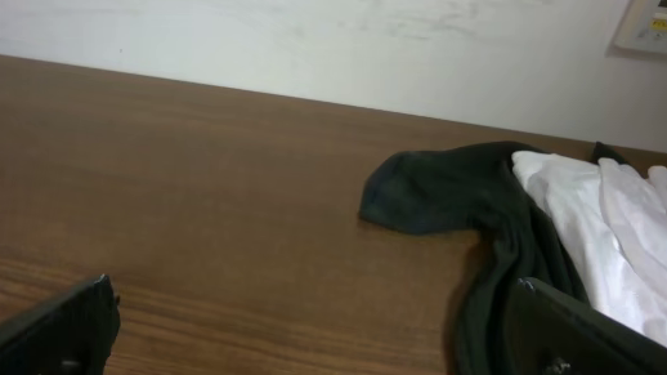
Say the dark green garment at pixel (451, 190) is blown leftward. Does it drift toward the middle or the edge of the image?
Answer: the middle
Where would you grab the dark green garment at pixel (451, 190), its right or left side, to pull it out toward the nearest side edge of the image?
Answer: right
